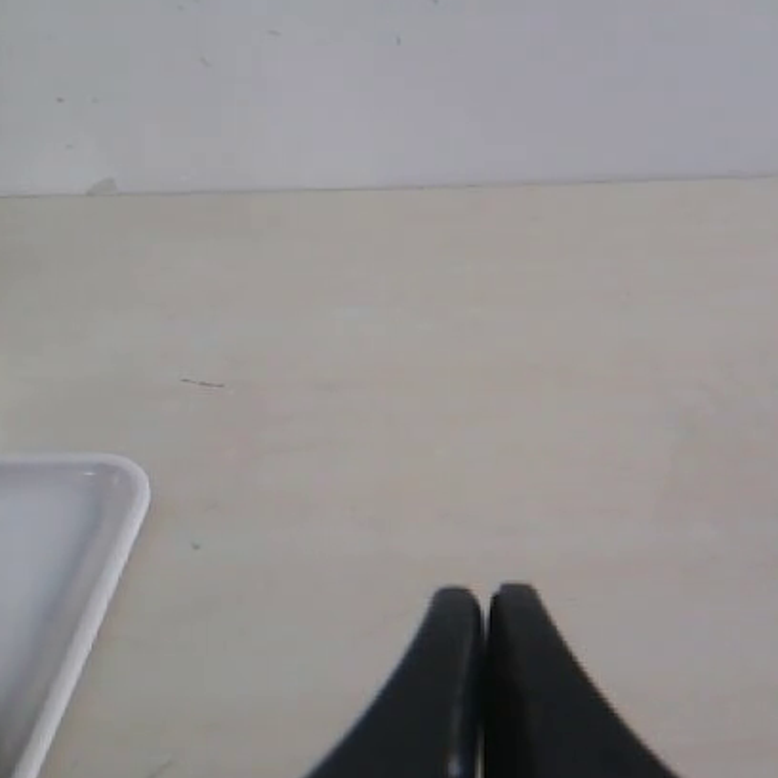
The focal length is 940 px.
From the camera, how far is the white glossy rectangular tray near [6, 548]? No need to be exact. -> 36 centimeters
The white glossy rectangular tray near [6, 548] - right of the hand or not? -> nope
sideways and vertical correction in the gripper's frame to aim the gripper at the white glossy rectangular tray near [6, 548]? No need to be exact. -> left: 18 centimeters, down: 11 centimeters
